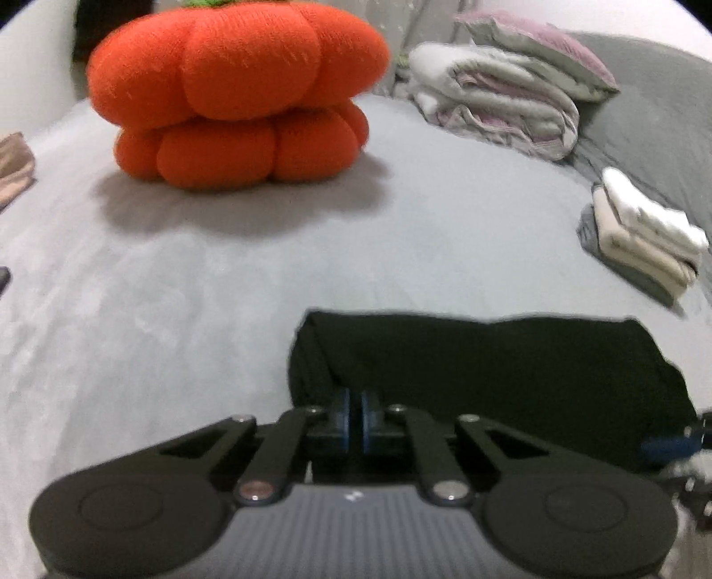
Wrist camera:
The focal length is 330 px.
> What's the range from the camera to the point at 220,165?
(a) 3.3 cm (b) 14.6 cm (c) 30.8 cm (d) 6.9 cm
(c)
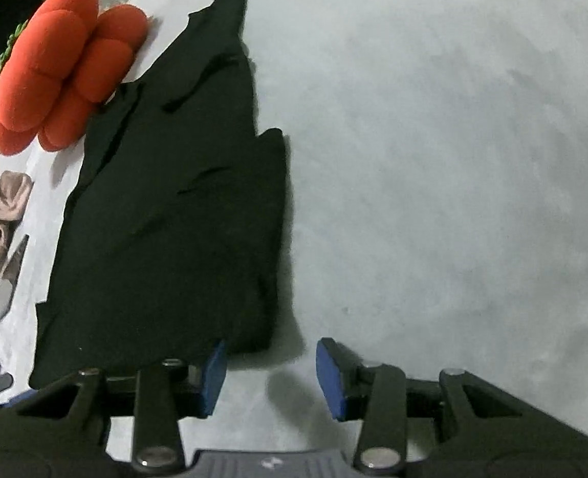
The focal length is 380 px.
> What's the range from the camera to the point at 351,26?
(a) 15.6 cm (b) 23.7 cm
(b)
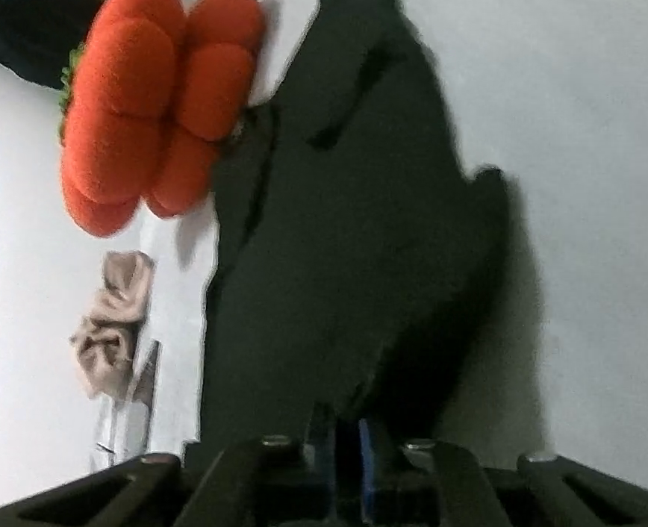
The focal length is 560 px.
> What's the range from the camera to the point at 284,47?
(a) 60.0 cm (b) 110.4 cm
(a)
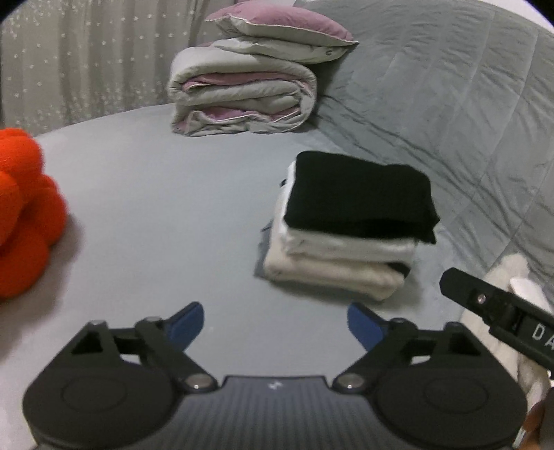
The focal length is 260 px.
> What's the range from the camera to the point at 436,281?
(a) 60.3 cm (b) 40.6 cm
(b)
